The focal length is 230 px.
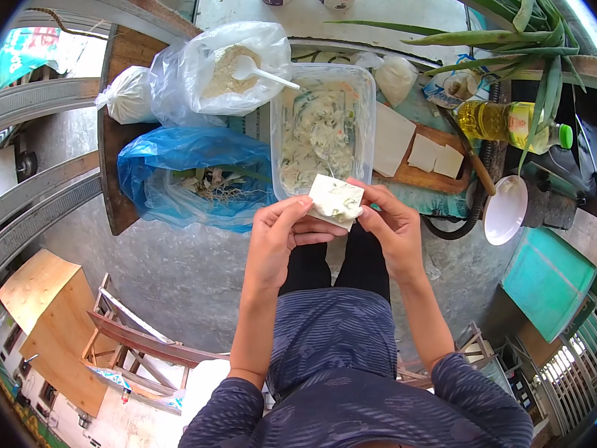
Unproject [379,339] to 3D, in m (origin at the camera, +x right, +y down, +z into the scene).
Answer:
(0.172, 0.250, 0.426)

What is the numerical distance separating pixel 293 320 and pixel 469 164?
487mm

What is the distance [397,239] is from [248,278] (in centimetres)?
16.1

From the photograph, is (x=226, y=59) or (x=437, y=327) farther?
(x=437, y=327)

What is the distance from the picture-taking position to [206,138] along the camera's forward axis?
0.237m

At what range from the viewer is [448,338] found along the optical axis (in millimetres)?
274

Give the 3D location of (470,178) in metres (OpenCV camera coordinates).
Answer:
(0.371, -0.098, 0.387)

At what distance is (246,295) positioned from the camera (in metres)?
0.237

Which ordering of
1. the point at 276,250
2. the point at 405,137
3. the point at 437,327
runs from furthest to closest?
the point at 405,137 → the point at 437,327 → the point at 276,250

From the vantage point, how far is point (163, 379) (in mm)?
1922

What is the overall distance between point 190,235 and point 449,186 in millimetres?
1393

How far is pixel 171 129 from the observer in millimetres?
216

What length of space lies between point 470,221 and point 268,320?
48.1 cm

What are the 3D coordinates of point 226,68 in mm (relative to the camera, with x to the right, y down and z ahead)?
(-99, -205, 243)

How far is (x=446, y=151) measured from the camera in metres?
0.348

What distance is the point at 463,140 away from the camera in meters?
0.341

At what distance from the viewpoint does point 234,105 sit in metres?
0.217

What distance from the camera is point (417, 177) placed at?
37.4 cm

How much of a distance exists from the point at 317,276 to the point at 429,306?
0.384 meters

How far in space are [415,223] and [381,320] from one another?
0.344 m

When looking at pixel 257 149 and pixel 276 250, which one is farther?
pixel 257 149

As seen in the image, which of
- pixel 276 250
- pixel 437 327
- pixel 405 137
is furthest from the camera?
pixel 405 137
